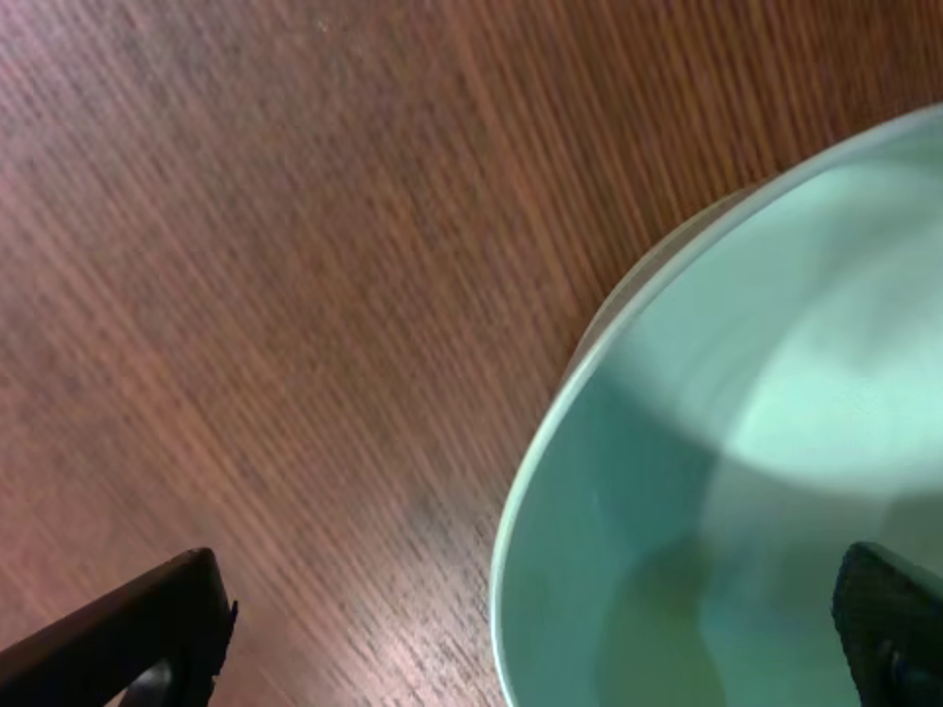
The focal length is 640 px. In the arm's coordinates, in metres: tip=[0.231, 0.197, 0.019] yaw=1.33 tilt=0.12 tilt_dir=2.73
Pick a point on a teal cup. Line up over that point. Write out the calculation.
Teal cup: at (865, 372)
Going straight down, the gripper lands at: (532, 580)
Gap right in the image ≈ 0.063 m
Gap up in the image ≈ 0.022 m
Image right, in the arm's axes = (cos(yaw), sin(yaw)) = (cos(1.33), sin(1.33)) = (0.238, 0.971)
Image up, in the arm's axes = (-sin(yaw), cos(yaw)) = (-0.971, 0.238)
Move = gap right × image right + gap up × image up = 0.063 × (0.238, 0.971) + 0.022 × (-0.971, 0.238) = (-0.006, 0.066) m
New position = tip + move = (0.231, 0.197) + (-0.006, 0.066) = (0.225, 0.263) m
Distance to move = √((-0.006)² + 0.066²) = 0.066 m
Already lined up (within 0.02 m)? 0.066 ≥ 0.02, so no
